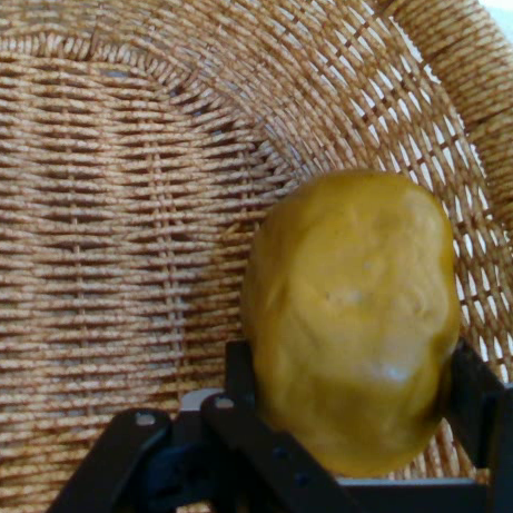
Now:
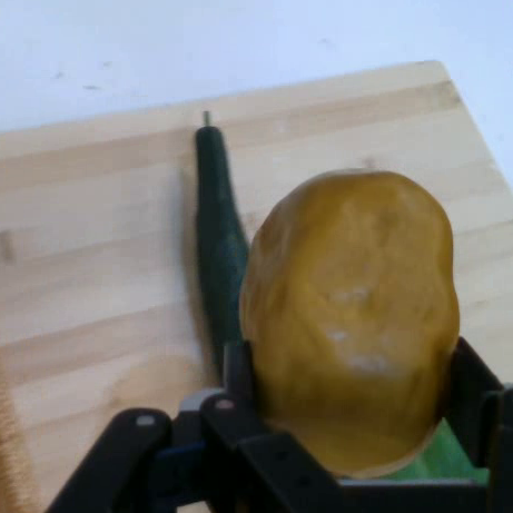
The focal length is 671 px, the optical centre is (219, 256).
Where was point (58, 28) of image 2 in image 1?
out of view
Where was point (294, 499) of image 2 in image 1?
on the gripper
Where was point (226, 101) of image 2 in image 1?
out of view
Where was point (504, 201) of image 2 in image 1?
out of view
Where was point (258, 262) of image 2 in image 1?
moved
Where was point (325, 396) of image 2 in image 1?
moved
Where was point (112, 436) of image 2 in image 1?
on the gripper
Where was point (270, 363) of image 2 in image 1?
moved
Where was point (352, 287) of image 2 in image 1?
moved
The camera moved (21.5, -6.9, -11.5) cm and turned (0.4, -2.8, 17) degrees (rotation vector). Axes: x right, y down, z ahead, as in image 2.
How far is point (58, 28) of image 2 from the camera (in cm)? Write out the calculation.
Match in image 1: out of view, so can't triangulate
Depth ≈ 48.3 cm
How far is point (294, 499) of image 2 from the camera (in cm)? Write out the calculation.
Match in image 1: it moves with the camera, so can't triangulate
Depth ≈ 9.8 cm
